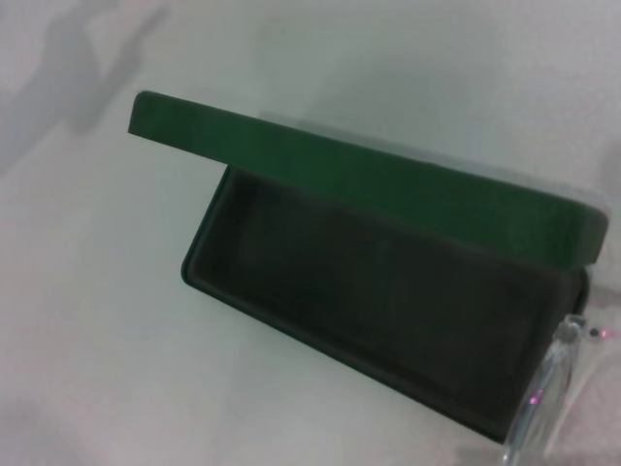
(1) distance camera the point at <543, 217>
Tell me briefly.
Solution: 0.147 m from the camera.
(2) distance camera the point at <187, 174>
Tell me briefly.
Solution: 0.306 m from the camera.
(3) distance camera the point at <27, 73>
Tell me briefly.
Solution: 0.394 m from the camera.
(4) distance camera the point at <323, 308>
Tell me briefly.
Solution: 0.240 m from the camera.
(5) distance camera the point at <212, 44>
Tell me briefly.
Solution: 0.320 m from the camera.
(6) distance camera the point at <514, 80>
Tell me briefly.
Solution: 0.234 m from the camera.
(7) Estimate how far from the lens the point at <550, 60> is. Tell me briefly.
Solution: Somewhere near 0.229 m.
